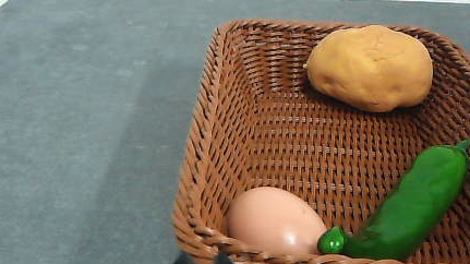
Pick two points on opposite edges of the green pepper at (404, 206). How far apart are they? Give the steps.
Real size ≈ 3.0 cm
Edges: (391, 191), (428, 234)
Size in pixels = √((428 - 391)² + (234 - 191)²) = 57 px
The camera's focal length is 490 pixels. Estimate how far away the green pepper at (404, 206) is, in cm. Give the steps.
Distance = focal length × real size / size in pixels = 490 × 3.0 / 57 = 25.8 cm
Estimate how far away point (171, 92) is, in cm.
45.3
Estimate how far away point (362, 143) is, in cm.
36.8
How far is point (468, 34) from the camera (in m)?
0.605
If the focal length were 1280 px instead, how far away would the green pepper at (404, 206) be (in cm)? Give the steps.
Distance = focal length × real size / size in pixels = 1280 × 3.0 / 57 = 67.4 cm
